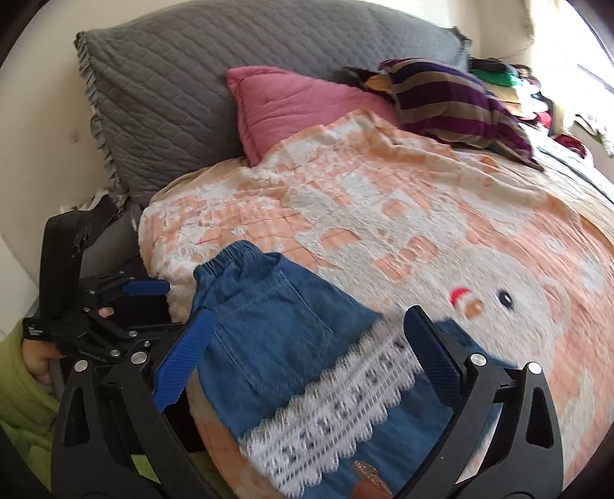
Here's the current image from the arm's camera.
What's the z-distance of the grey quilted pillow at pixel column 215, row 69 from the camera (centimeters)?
It's roughly 49.4 cm from the lens.
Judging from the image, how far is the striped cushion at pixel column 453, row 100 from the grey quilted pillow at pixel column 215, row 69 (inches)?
Somewhere around 26.5 in.
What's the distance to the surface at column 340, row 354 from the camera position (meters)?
Its depth is about 0.212 m.
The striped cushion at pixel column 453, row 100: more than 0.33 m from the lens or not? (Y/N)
Y
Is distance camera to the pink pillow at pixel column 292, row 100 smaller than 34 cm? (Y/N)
N
